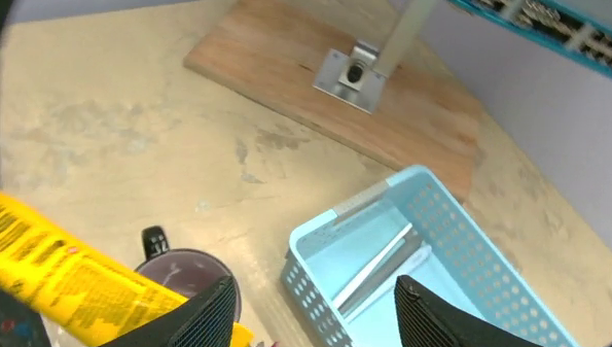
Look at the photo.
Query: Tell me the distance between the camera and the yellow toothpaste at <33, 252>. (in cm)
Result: 17.3cm
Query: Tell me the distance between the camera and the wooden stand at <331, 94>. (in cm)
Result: 65.7cm
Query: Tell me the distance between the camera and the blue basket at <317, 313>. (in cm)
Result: 44.3cm
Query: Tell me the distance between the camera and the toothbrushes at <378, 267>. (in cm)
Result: 52.8cm
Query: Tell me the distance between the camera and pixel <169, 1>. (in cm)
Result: 72.1cm
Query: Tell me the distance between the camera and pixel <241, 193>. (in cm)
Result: 53.9cm
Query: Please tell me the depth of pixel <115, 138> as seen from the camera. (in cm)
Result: 53.3cm
